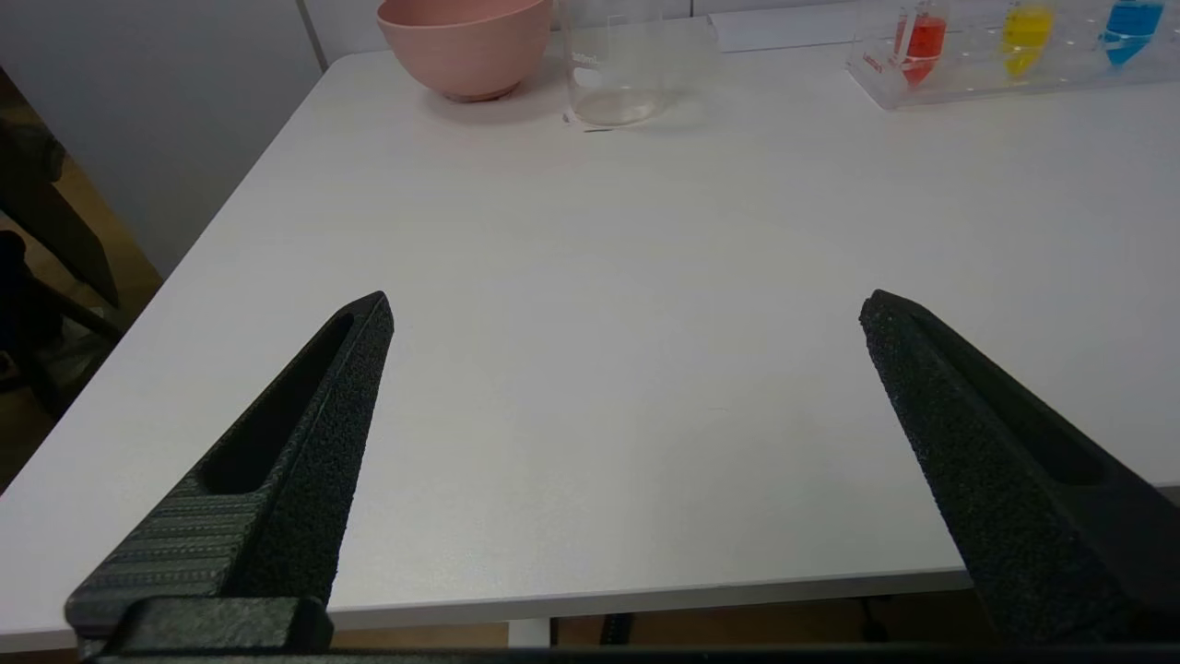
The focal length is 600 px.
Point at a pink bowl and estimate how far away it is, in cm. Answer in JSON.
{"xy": [465, 42], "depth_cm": 44.9}
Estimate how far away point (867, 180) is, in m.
0.374
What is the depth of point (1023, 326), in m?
0.279
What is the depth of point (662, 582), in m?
0.214
